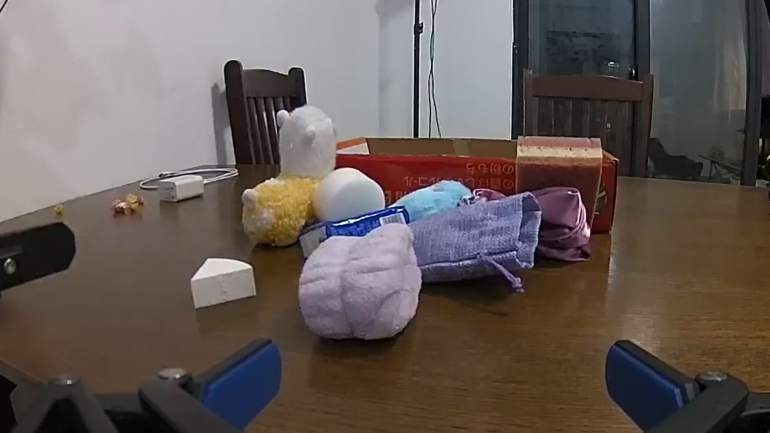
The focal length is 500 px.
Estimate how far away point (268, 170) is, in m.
0.92
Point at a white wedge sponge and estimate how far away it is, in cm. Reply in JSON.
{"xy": [223, 281], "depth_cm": 30.3}
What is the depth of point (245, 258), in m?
0.40
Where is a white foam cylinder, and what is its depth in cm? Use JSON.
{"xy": [348, 194], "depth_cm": 43.4}
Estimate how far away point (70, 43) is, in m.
0.62
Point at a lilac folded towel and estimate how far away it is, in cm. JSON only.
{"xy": [360, 283], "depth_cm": 24.7}
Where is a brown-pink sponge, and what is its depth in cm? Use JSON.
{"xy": [558, 159], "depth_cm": 39.1}
